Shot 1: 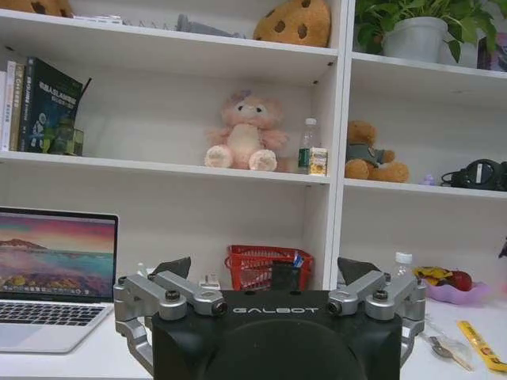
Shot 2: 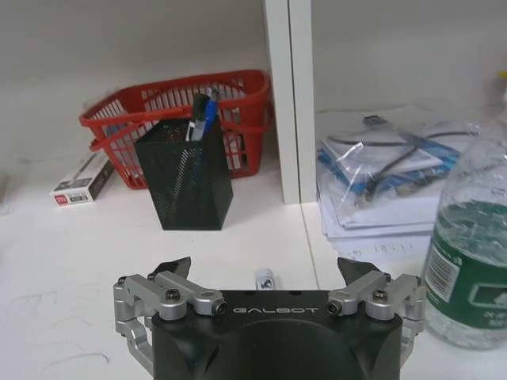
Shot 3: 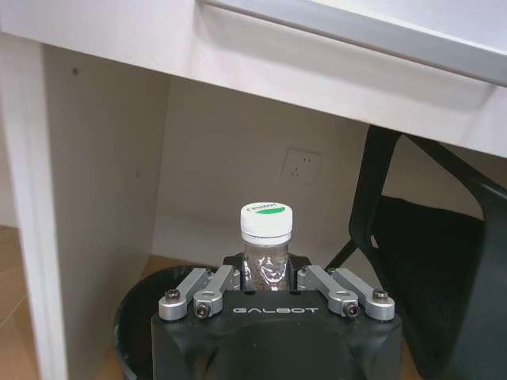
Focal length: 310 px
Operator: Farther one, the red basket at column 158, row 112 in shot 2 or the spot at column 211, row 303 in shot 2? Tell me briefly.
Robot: Probably the red basket at column 158, row 112 in shot 2.
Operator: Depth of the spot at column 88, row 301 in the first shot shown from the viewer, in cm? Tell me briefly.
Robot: Estimated at 69.7 cm.
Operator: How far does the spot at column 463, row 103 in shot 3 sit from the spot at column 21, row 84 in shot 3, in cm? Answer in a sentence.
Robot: It comes to 36.5 cm.
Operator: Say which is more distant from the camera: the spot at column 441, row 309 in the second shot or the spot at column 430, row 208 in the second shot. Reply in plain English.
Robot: Probably the spot at column 430, row 208 in the second shot.
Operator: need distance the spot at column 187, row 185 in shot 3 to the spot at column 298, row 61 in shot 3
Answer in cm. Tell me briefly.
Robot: 59.2 cm
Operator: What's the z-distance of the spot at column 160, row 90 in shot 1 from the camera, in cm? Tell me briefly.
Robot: Close to 102.4 cm.
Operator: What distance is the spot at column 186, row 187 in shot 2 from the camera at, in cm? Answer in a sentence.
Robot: The camera is 32.4 cm from the spot at column 186, row 187 in shot 2.
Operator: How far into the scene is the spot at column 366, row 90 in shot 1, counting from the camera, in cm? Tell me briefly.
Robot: Roughly 105.6 cm from the viewpoint.
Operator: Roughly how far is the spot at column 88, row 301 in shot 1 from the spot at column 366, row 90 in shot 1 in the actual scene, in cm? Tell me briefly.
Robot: ~103.0 cm
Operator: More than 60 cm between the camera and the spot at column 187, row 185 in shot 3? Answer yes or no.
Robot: yes
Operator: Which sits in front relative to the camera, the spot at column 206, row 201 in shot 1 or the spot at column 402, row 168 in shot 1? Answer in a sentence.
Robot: The spot at column 402, row 168 in shot 1 is closer.
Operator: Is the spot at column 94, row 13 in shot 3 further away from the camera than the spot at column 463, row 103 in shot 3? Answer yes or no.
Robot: no
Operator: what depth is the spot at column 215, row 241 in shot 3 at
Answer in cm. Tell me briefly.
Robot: Around 87.6 cm.
